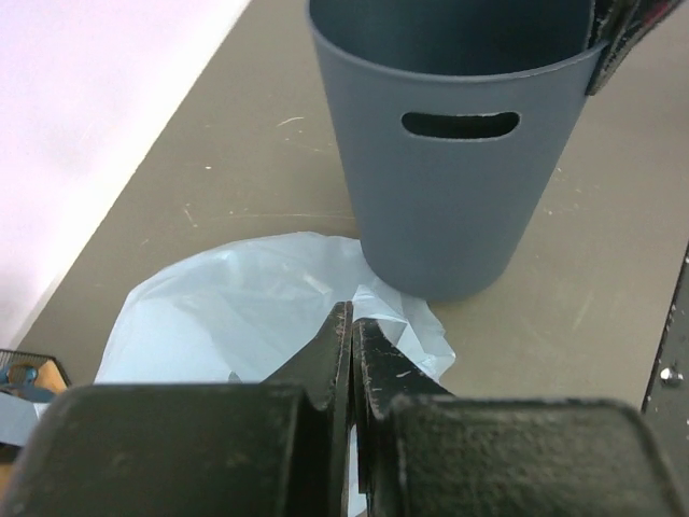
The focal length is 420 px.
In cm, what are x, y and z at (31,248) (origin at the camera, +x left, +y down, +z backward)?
(44.1, -1.5, -57.6)

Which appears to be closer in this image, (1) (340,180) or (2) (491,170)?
(2) (491,170)

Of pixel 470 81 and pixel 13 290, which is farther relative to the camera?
pixel 13 290

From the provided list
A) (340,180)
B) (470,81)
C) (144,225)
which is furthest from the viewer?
(144,225)

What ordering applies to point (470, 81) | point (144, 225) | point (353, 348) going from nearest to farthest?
point (353, 348) → point (470, 81) → point (144, 225)

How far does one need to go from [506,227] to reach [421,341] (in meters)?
0.170

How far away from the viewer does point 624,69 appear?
51.3cm

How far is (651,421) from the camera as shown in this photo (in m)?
0.378

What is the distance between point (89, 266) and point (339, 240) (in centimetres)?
36.9

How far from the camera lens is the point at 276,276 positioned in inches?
18.81

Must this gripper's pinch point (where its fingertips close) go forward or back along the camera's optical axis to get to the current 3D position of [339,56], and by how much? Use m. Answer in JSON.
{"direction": "forward", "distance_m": 0.072}

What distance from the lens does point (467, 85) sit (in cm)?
19.9

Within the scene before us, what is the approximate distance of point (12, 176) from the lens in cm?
52.6

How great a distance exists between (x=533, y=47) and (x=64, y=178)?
60.4cm

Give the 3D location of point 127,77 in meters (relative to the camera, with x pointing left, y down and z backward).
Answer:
(0.327, -0.268, -0.612)

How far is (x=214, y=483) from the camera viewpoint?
1.17 inches

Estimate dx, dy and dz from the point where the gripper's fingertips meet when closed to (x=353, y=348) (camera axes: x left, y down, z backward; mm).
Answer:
(0, 3, 46)

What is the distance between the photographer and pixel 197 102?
2.167 ft

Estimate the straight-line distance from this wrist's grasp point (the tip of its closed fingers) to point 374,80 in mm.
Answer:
130

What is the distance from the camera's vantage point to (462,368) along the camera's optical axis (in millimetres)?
433

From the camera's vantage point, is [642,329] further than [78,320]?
No

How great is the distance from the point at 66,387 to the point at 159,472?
2.002 ft

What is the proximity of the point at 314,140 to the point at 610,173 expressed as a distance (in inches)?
14.43

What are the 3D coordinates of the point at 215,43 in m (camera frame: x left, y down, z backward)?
(0.226, -0.363, -0.702)

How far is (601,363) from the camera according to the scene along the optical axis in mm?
405

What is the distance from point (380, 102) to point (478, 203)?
0.098 meters

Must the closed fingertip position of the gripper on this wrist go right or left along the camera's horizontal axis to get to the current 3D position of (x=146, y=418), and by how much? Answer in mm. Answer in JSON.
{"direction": "left", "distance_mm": 17}
